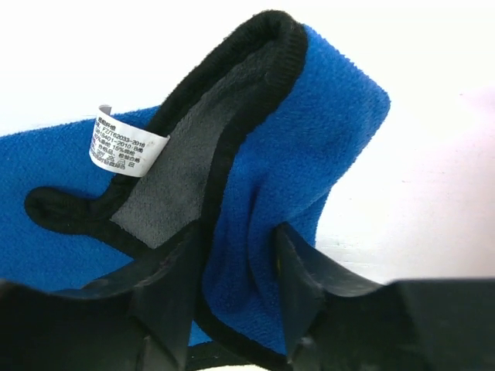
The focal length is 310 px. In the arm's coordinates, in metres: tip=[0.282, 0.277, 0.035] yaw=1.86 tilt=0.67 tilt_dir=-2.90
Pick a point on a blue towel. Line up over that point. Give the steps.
Blue towel: at (309, 116)
Going straight down, the gripper lands at: (238, 227)
Error right in the image ≈ 0.026 m
Error up in the image ≈ 0.052 m
Image right, in the arm's axes = (cos(yaw), sin(yaw)) = (cos(1.86), sin(1.86)) = (-0.285, 0.958)
Image up, in the arm's axes = (-sin(yaw), cos(yaw)) = (-0.958, -0.285)
Move = error right * image right + error up * image up = 0.026 * (-0.285, 0.958) + 0.052 * (-0.958, -0.285) = (-0.057, 0.010) m
Target = tip + move = (0.282, 0.277) + (-0.057, 0.010) = (0.225, 0.287) m
Length of the move = sqrt((-0.057)^2 + 0.010^2) = 0.058 m
Lined up before moving (within 0.02 m)? 0.058 >= 0.02, so no
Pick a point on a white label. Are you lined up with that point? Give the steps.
White label: at (124, 147)
Going straight down, the gripper lands at: (238, 227)
Error right in the image ≈ -0.045 m
Error up in the image ≈ 0.041 m
Image right, in the arm's axes = (cos(yaw), sin(yaw)) = (cos(1.86), sin(1.86)) = (-0.285, 0.958)
Image up, in the arm's axes = (-sin(yaw), cos(yaw)) = (-0.958, -0.285)
Move = error right * image right + error up * image up = -0.045 * (-0.285, 0.958) + 0.041 * (-0.958, -0.285) = (-0.026, -0.055) m
Target = tip + move = (0.282, 0.277) + (-0.026, -0.055) = (0.256, 0.222) m
Length of the move = sqrt((-0.026)^2 + (-0.055)^2) = 0.061 m
Lined up (within 0.02 m)? 0.061 >= 0.02, so no
